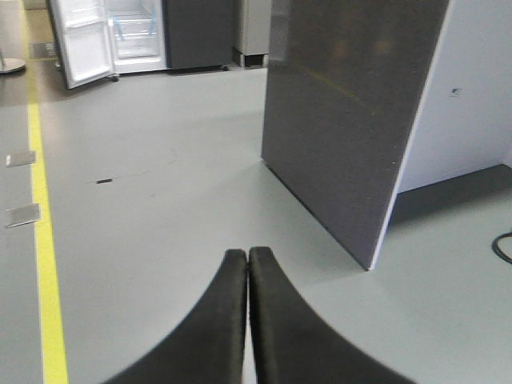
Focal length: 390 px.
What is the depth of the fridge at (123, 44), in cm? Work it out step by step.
Actual span: about 117.6 cm
Edges: (55, 44), (231, 44)
Apparent span = 231 - 55 = 176 px
Distance from the camera = focal length * actual span / apparent span = 390 * 117.6 / 176 = 260.6 cm
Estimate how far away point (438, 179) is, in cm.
181.7
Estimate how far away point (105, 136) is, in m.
2.023
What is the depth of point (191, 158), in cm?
188.1
